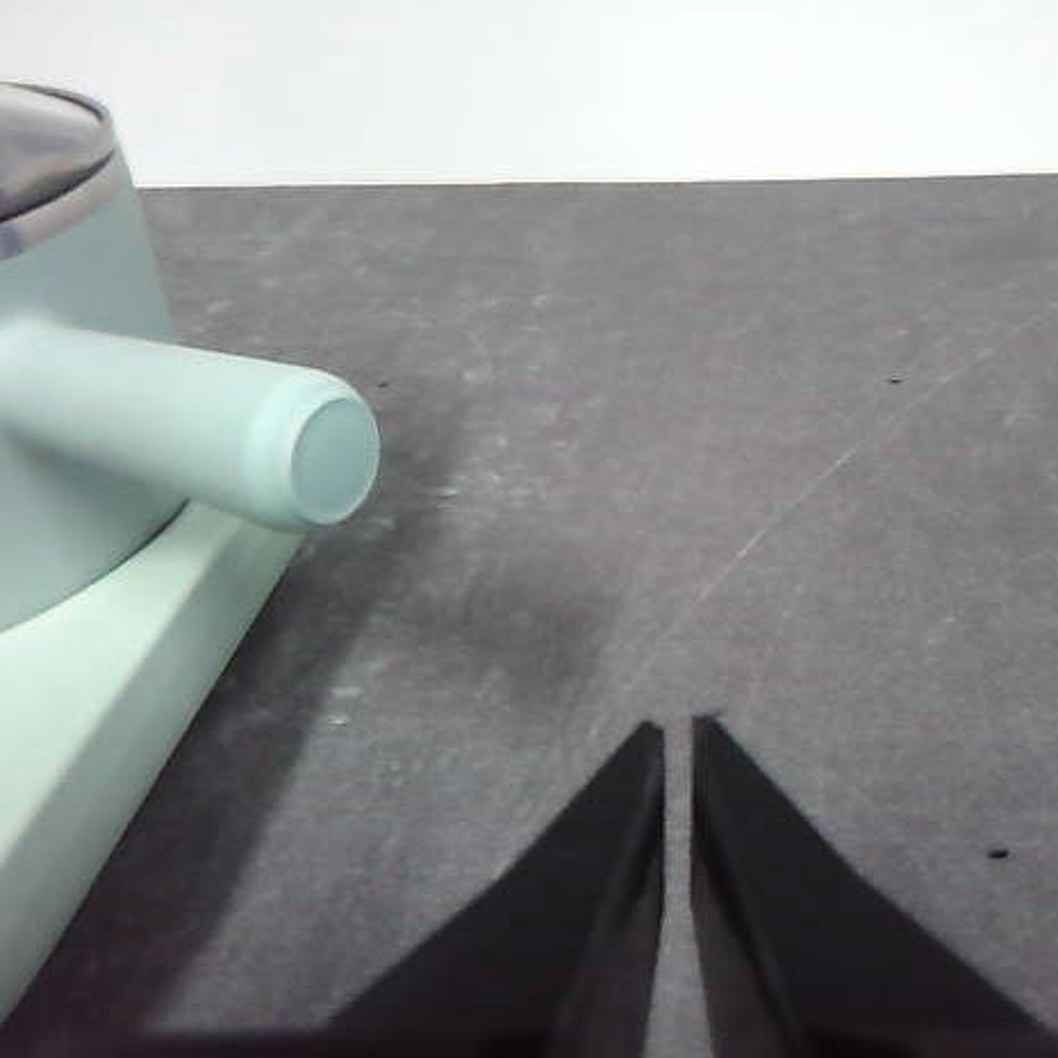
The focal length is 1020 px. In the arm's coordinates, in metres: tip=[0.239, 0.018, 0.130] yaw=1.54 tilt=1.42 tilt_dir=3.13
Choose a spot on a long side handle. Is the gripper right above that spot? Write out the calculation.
Long side handle: pixel (167, 422)
Spot straight below the gripper: below the picture
Error right in the picture ≈ -0.095 m
Error up in the picture ≈ 0.083 m
Picture right, in the arm's axes = (cos(yaw), sin(yaw)) = (cos(1.54), sin(1.54)) = (0.031, 1.000)
Picture up, in the arm's axes = (-sin(yaw), cos(yaw)) = (-1.000, 0.031)
Move = error right × picture right + error up × picture up = -0.095 × (0.031, 1.000) + 0.083 × (-1.000, 0.031) = (-0.086, -0.092) m
Goal = tip + move = (0.239, 0.018) + (-0.086, -0.092) = (0.153, -0.074) m
Length of the move = √((-0.086)² + (-0.092)²) = 0.126 m
Lined up (within 0.02 m)? 0.126 ≥ 0.02, so no
